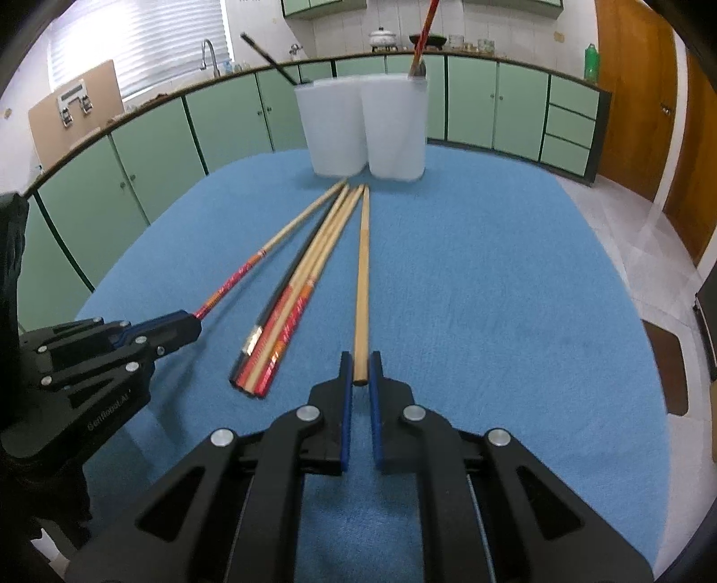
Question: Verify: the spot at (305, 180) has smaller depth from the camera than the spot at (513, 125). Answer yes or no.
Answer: Yes

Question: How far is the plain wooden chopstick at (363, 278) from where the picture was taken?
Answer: 0.181 m

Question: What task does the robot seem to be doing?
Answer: It seems to be picking up chopsticks from the table, probably to put them in the white holder.

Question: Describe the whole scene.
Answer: Several chopsticks lie on a blue-covered table in front of a white two-part holder that already has a few sticks in it. A black gripper is at the bottom of the view, by the end of a wooden chopstick, and another black arm is on the left. Behind the table is a kitchen with pale green cabinets, a sink by a window and wooden doors on the right.

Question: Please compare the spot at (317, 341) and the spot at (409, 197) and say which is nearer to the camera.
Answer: The spot at (317, 341)

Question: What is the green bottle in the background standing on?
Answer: The kitchen counter

